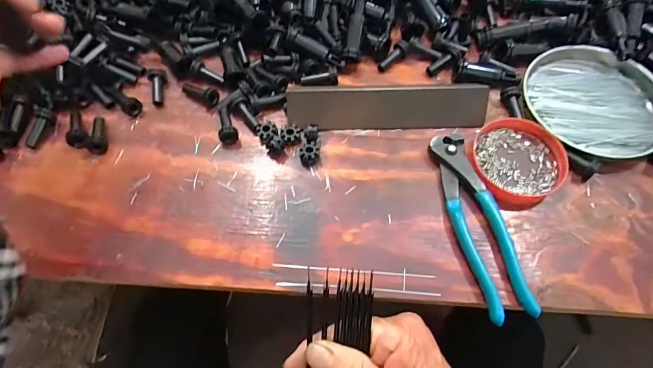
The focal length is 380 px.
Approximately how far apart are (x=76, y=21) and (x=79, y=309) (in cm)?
76.3

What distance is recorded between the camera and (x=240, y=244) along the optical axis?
0.324 meters

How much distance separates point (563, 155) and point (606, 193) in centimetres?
5.3

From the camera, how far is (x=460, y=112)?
381 millimetres

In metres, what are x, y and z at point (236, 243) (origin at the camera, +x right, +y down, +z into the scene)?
(-0.076, 0.050, 0.324)

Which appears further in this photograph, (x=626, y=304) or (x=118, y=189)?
(x=118, y=189)

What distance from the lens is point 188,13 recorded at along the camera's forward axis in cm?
43.3

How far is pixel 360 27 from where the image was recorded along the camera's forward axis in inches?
15.86

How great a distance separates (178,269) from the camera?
0.313 m

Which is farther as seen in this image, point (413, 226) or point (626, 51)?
point (626, 51)

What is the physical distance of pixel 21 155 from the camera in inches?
14.19

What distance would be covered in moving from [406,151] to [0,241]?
1.032 feet

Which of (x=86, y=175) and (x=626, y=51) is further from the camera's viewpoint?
(x=626, y=51)

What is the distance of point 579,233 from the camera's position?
33.1 cm

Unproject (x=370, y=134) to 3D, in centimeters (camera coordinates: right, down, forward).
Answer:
(4.3, -4.8, 37.5)

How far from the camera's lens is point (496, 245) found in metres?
0.318

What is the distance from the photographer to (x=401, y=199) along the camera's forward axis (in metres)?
0.341

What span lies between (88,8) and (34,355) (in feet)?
2.412

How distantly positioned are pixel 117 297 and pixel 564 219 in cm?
107.0

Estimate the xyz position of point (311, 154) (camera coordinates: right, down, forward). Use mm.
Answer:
(-13, -27, 349)

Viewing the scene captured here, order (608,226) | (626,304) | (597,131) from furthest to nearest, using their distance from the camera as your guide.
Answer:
1. (597,131)
2. (608,226)
3. (626,304)

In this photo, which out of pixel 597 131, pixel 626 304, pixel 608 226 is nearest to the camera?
pixel 626 304

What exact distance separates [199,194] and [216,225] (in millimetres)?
34
